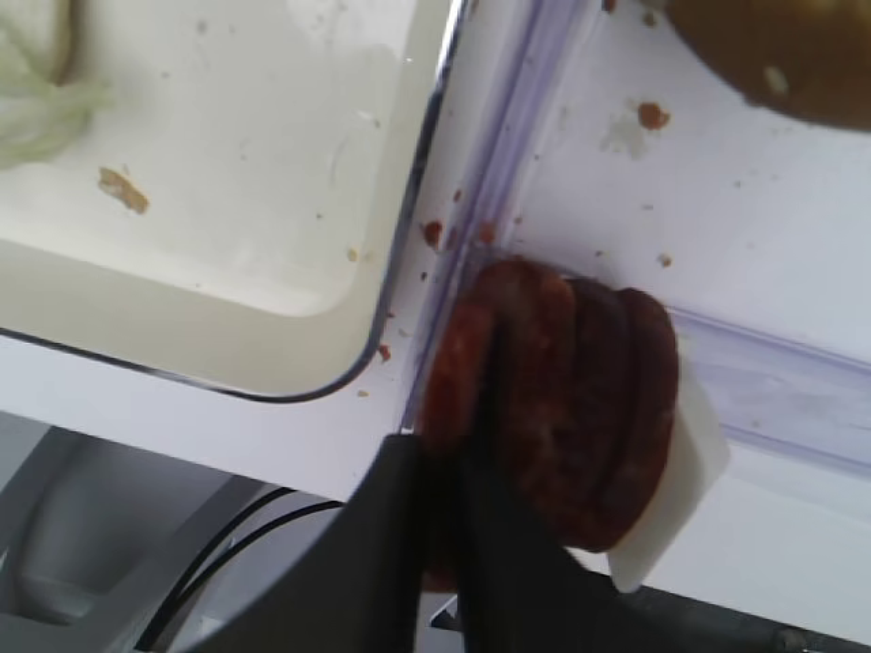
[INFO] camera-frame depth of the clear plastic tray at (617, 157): 15 cm
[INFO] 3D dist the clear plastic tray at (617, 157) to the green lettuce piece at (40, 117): 12 cm
